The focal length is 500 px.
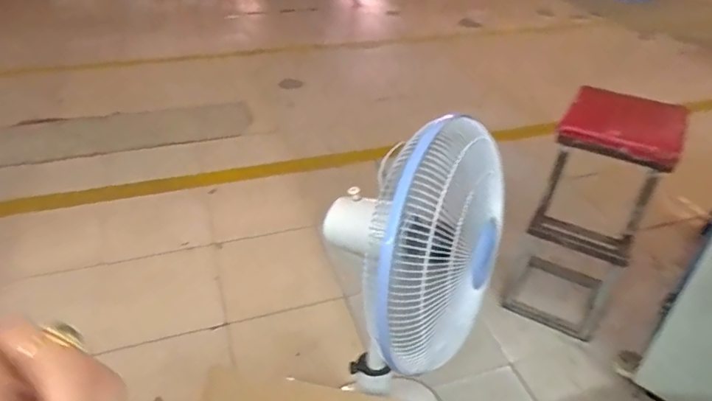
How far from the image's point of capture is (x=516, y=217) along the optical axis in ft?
6.172

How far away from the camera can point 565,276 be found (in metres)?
1.770

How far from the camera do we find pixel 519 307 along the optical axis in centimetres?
169.7

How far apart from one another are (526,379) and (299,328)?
0.731 meters

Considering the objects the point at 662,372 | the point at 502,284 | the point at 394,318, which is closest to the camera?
the point at 394,318

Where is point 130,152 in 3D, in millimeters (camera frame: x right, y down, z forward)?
(-1196, -253, 2639)

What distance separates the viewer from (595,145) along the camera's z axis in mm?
1264

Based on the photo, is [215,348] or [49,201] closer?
[215,348]

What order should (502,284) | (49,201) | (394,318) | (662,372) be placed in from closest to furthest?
(394,318) → (662,372) → (502,284) → (49,201)

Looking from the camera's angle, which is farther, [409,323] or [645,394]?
[645,394]

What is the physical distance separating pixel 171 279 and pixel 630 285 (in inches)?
70.76

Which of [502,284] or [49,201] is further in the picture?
[49,201]

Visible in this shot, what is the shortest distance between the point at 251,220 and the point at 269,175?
22.9cm

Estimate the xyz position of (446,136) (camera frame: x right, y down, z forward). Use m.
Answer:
(0.130, -0.093, 0.716)

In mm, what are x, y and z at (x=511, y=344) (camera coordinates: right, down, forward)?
(506, 468, 1613)

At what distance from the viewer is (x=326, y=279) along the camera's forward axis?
1.765 metres

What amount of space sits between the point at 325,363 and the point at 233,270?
511mm

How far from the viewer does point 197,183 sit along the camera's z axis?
2.259 metres

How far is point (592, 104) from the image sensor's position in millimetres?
1432

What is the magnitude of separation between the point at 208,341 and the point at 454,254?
1.155m

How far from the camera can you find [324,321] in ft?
5.448

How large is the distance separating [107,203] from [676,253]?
2.404 meters

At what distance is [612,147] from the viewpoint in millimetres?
1257
